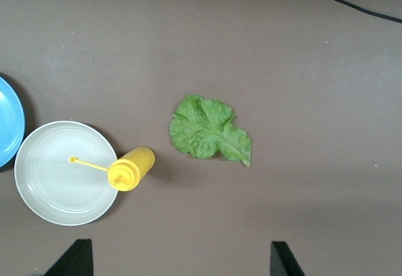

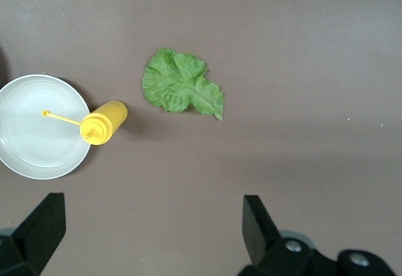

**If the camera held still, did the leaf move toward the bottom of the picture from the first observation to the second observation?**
no

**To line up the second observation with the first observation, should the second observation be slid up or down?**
down

